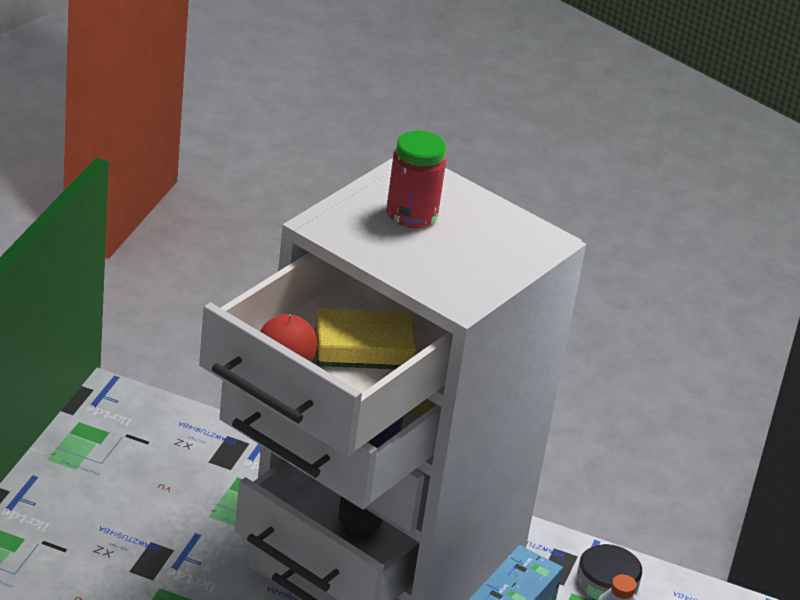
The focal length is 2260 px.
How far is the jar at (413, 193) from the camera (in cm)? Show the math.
Physical size: about 11.4 cm
Edges: (409, 227), (423, 131)
Size in pixels = sqrt((423 - 409)^2 + (227 - 131)^2) = 97 px
Depth = focal length * physical size / size in pixels = 2260 * 11.4 / 97 = 265.6 cm
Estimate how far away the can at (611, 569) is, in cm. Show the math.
Physical size: about 8.8 cm
Edges: (576, 574), (641, 566)
Size in pixels = sqrt((641 - 576)^2 + (574 - 566)^2) = 65 px
Depth = focal length * physical size / size in pixels = 2260 * 8.8 / 65 = 306.0 cm
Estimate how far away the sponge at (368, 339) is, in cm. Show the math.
Physical size: about 11.4 cm
Edges: (316, 337), (414, 341)
Size in pixels = sqrt((414 - 316)^2 + (341 - 337)^2) = 98 px
Depth = focal length * physical size / size in pixels = 2260 * 11.4 / 98 = 262.9 cm
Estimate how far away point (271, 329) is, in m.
2.556
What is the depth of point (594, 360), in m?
4.899
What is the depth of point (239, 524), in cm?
282.3
